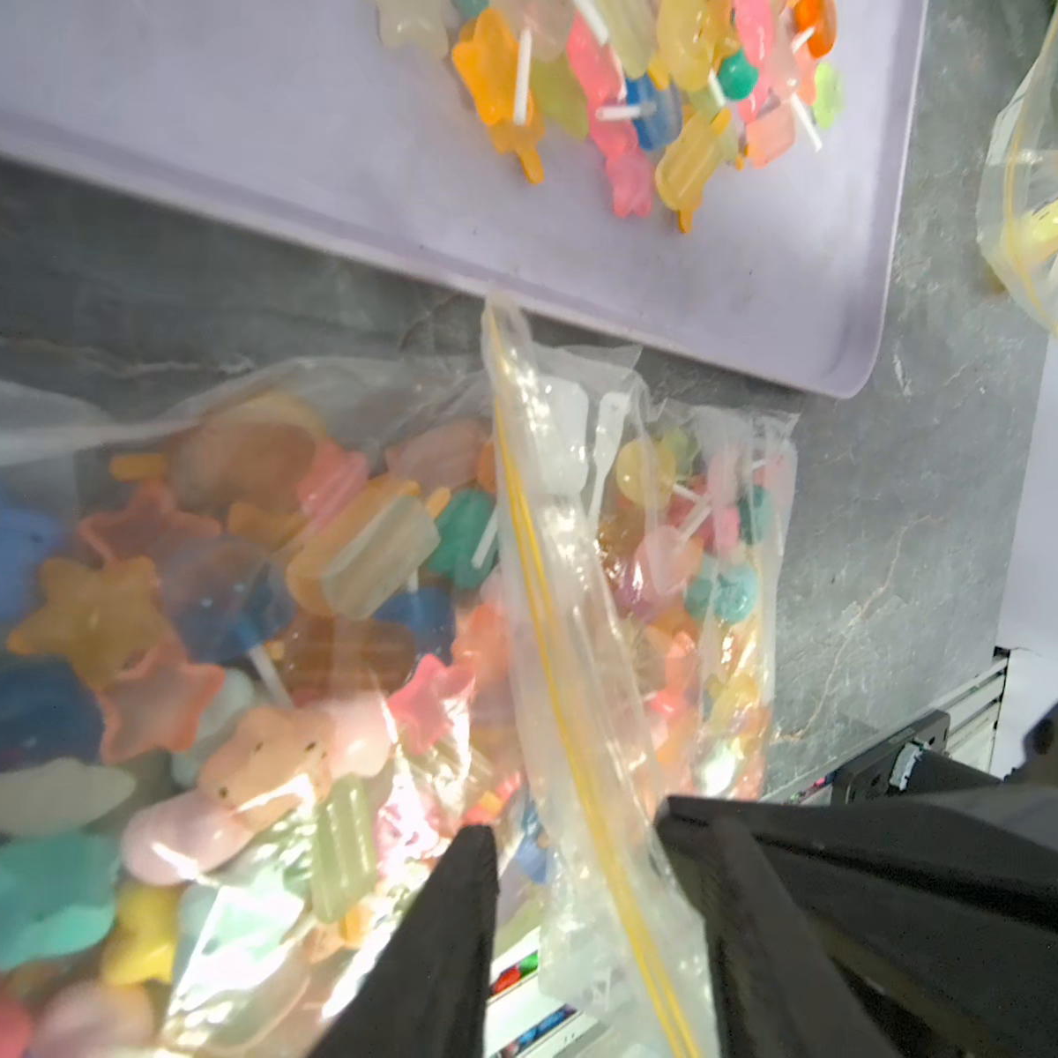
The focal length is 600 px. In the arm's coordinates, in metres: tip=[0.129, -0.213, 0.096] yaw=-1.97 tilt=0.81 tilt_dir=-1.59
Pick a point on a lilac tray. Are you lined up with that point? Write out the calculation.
Lilac tray: pixel (248, 112)
Going straight down, the gripper lands at: (420, 729)
Error right in the image ≈ -0.017 m
Error up in the image ≈ 0.119 m
Image right, in the arm's axes = (cos(yaw), sin(yaw)) = (cos(-1.97), sin(-1.97)) = (-0.389, -0.921)
Image up, in the arm's axes = (-sin(yaw), cos(yaw)) = (0.921, -0.389)
Move = error right × image right + error up × image up = -0.017 × (-0.389, -0.921) + 0.119 × (0.921, -0.389) = (0.116, -0.031) m
Target = tip + move = (0.129, -0.213) + (0.116, -0.031) = (0.245, -0.244) m
Length of the move = √(0.116² + (-0.031)²) = 0.120 m
Lined up (within 0.02 m)? 0.120 ≥ 0.02, so no
